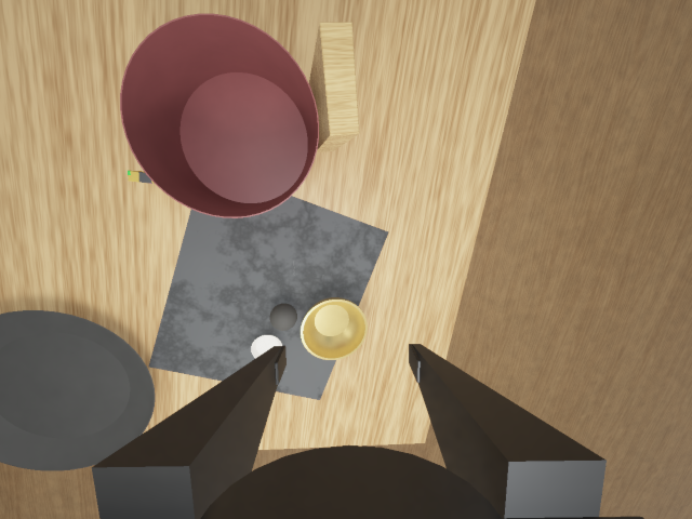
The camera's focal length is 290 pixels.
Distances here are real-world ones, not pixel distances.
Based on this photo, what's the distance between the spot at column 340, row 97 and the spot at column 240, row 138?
About 20.6 cm

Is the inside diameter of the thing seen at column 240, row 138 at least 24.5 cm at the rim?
No

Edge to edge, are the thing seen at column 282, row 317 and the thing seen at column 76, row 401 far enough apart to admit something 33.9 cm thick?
No

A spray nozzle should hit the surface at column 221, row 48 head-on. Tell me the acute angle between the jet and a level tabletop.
About 1 deg

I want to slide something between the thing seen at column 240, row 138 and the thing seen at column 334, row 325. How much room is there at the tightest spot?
About 16.5 cm

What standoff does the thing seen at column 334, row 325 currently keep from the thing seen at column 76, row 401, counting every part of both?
About 23.5 cm

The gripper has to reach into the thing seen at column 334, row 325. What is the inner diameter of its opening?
About 10.1 cm

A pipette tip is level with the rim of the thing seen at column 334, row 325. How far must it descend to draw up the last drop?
About 3.5 cm

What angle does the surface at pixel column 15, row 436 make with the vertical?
About 69 deg

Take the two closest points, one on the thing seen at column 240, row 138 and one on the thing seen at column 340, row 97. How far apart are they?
About 0.4 cm

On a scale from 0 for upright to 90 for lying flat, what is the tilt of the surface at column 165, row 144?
About 2 deg

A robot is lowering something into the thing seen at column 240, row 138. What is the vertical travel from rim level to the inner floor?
About 13.2 cm

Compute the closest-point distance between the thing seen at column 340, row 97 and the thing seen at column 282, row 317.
About 23.3 cm

